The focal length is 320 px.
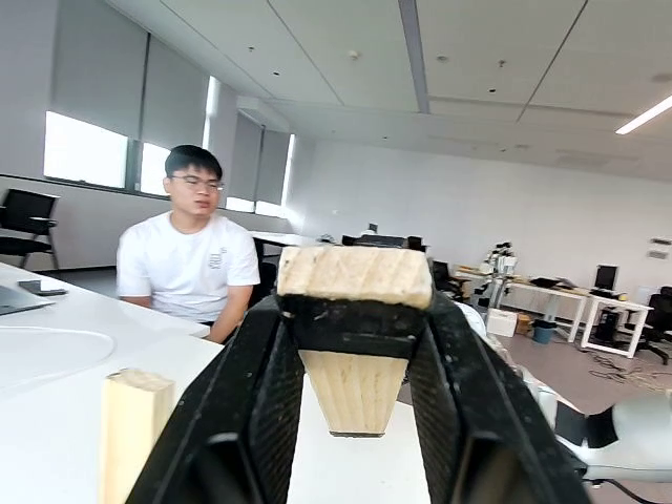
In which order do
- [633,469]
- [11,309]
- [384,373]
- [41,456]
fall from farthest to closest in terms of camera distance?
1. [11,309]
2. [41,456]
3. [633,469]
4. [384,373]

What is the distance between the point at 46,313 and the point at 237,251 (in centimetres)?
57.2

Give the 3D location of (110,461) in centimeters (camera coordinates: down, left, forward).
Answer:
(11.2, 14.0, 18.8)

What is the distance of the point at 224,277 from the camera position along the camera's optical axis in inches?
47.56

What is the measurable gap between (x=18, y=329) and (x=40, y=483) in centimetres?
49.9

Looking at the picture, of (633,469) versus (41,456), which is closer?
(633,469)

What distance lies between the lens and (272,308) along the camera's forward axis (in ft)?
0.243

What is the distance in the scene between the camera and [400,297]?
6.8 cm

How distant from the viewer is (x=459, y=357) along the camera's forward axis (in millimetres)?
61

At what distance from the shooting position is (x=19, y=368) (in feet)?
1.799

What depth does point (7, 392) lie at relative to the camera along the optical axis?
481 millimetres

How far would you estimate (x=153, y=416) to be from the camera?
0.617ft

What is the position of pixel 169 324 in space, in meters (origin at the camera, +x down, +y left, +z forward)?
(0.138, 0.469, 0.841)

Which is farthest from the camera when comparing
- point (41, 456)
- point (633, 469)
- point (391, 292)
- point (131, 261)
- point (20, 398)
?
point (131, 261)

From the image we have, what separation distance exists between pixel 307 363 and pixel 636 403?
14.51 inches

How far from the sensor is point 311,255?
2.88 inches

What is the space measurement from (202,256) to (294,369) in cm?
119.8

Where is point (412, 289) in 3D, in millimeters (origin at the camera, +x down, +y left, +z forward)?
(4, -14, 69)

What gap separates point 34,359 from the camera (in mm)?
581

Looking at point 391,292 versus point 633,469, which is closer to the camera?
point 391,292

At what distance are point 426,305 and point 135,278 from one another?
1.284 metres

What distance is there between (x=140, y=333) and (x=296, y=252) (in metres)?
0.863
